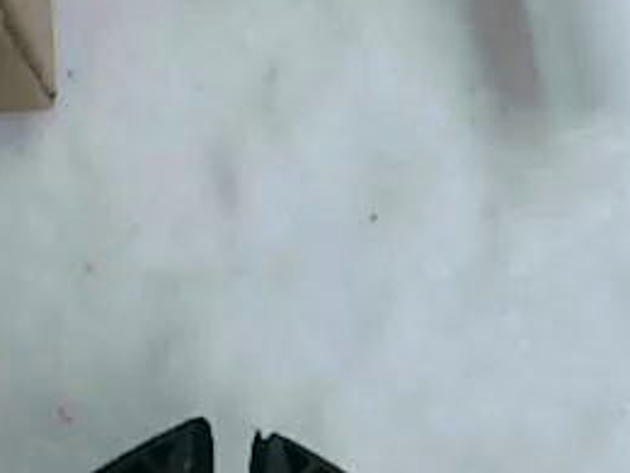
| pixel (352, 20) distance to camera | 15.2 cm |
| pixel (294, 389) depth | 14.4 cm |
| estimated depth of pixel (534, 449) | 14.5 cm |
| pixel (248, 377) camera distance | 14.4 cm |
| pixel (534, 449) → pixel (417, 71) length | 5.3 cm |
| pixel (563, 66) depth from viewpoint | 13.8 cm |
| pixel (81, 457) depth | 14.1 cm |
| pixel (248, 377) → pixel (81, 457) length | 2.4 cm |
